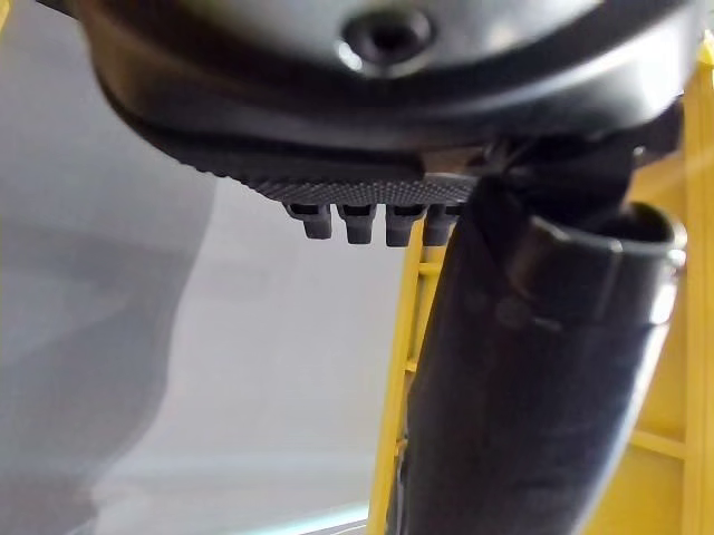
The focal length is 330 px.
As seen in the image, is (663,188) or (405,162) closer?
(405,162)

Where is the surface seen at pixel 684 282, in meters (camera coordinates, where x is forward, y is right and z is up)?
(0.116, 0.110, 0.001)

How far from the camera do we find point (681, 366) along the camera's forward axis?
11.3 cm

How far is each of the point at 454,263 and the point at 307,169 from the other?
0.032 m

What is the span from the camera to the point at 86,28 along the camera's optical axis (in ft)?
0.151

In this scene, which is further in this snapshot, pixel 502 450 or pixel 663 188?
pixel 663 188

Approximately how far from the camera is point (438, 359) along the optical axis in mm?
64

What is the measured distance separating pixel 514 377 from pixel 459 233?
0.026 m

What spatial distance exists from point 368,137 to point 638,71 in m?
0.038

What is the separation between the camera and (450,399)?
0.062m

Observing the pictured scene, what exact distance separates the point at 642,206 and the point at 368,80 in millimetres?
45

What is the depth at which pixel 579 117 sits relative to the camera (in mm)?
48

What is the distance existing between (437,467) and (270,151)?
2.62 inches

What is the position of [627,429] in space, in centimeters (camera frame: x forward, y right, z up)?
(5.4, 4.2, -2.3)

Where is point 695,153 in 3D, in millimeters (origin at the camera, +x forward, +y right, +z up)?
(111, 110, 45)

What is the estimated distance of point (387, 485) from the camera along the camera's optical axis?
133 mm

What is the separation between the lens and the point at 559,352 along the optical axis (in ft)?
0.168

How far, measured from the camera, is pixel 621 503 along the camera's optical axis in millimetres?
117

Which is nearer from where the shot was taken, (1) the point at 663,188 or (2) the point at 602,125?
(2) the point at 602,125

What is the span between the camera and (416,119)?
4.9 cm

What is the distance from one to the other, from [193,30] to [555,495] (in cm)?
9.1
